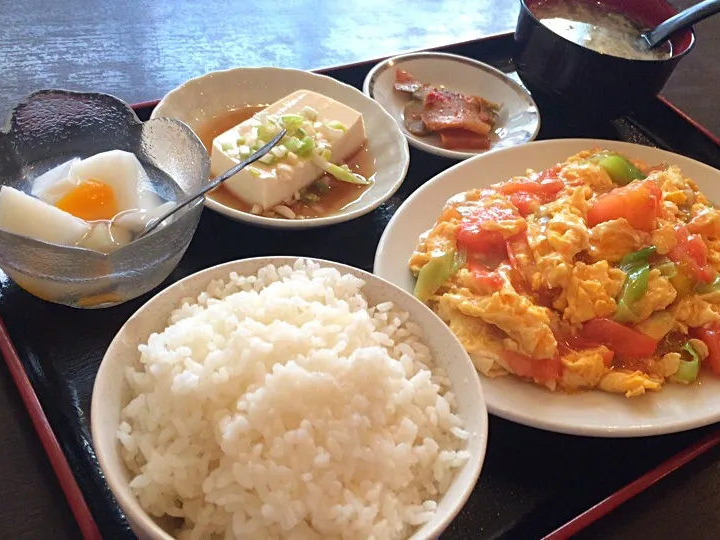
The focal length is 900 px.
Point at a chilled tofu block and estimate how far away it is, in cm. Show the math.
Pixel: (294, 152)
Endpoints: (214, 174), (360, 114)
Span in pixels = sqrt((360 - 214)**2 + (174 - 114)**2) = 158 px
Physical span ~ 8.6 cm
Depth = focal length * physical span / span in pixels = 900 * 8.6 / 158 = 49.0 cm
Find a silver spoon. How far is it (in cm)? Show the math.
Pixel: (214, 183)
Endpoints: (136, 237), (284, 133)
Span in pixels = sqrt((284 - 136)**2 + (237 - 133)**2) = 181 px
Physical span ~ 7.8 cm
Depth = focal length * physical span / span in pixels = 900 * 7.8 / 181 = 38.8 cm
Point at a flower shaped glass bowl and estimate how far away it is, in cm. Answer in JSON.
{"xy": [54, 146], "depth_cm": 42.0}
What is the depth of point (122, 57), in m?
0.541
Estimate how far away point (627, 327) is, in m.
0.414
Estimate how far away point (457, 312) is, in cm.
41.0
